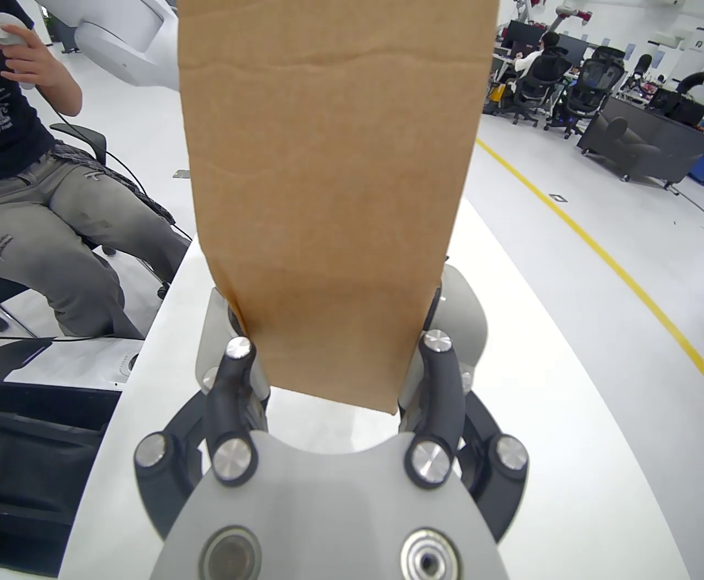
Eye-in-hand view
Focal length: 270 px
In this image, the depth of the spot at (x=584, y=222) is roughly 185 centimetres.
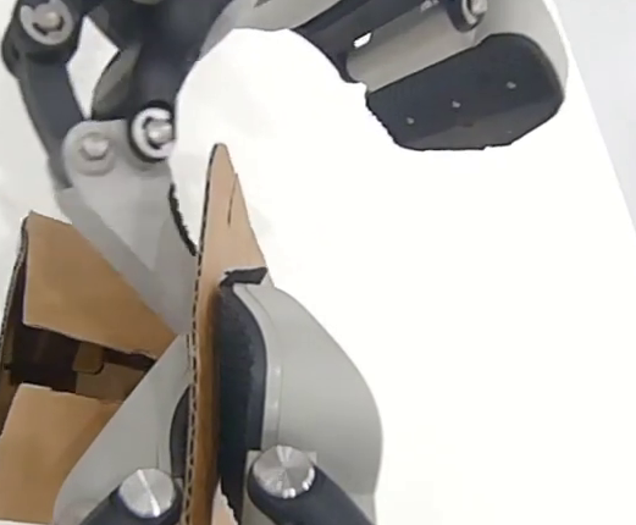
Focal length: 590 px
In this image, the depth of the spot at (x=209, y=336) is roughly 10 centimetres.
